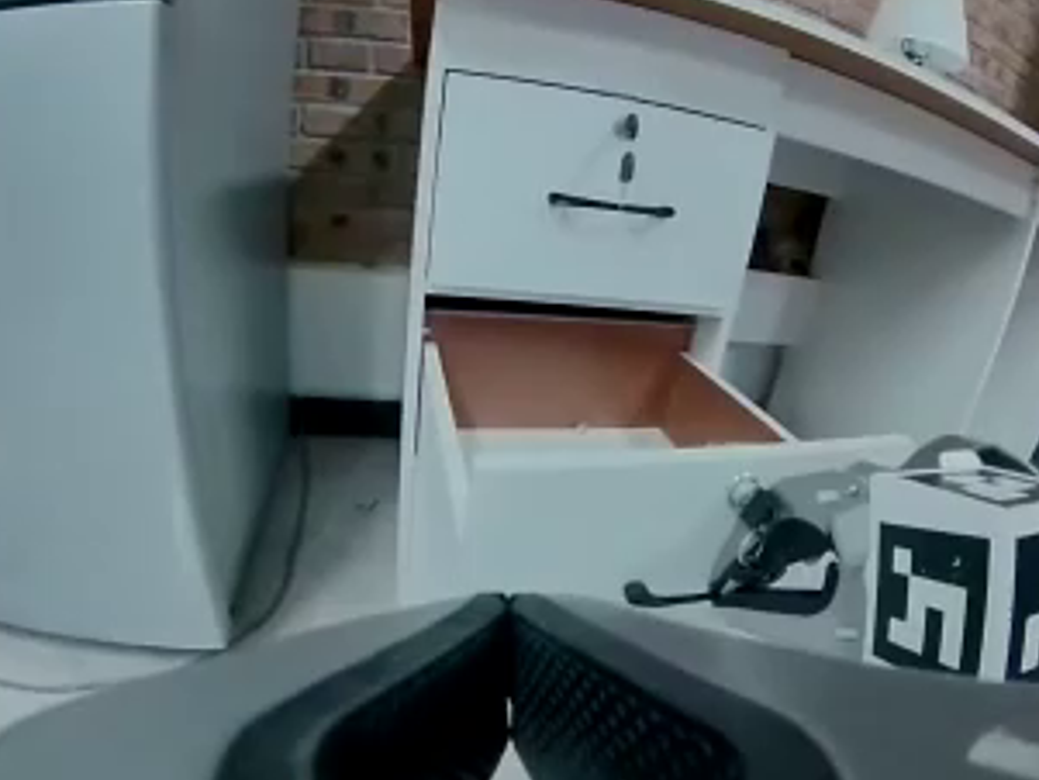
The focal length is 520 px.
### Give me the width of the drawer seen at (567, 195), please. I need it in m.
0.183 m

